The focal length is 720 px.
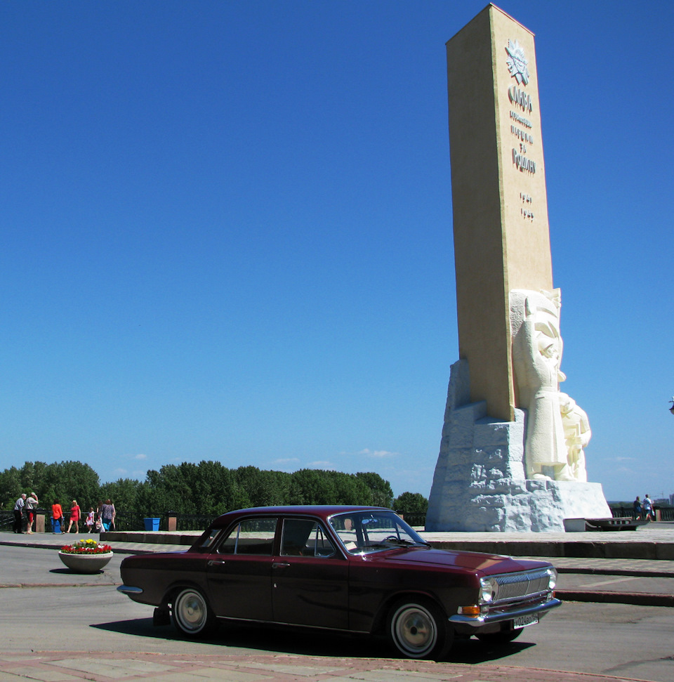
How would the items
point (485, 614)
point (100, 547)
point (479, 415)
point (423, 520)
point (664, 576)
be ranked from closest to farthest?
point (485, 614)
point (664, 576)
point (100, 547)
point (479, 415)
point (423, 520)

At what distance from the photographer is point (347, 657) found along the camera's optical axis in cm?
608

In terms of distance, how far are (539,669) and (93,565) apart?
10712mm

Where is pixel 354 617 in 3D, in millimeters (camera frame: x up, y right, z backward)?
(-2358, 153, -6117)

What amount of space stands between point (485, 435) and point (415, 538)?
15.3 m

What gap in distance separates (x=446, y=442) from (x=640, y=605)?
14299 mm

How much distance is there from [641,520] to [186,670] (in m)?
29.3

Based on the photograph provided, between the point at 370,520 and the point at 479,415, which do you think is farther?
the point at 479,415

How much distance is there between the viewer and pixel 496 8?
24.4m

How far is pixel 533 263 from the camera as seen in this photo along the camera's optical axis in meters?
23.7

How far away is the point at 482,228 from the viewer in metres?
23.4

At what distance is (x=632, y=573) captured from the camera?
11.4 metres

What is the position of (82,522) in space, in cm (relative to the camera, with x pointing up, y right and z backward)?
(-1125, -1575, -4441)

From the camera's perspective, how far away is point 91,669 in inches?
203

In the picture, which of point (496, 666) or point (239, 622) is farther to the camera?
point (239, 622)

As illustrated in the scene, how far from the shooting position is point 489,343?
74.4ft

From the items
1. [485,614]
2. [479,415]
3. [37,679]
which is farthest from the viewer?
[479,415]

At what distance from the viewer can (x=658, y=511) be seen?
35.9m

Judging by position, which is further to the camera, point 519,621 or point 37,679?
point 519,621

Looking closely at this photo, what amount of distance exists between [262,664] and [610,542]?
34.0 feet

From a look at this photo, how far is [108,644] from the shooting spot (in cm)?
677

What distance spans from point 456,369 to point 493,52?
34.9 feet

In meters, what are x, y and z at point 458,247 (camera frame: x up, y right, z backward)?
(3.14, 4.08, -24.16)
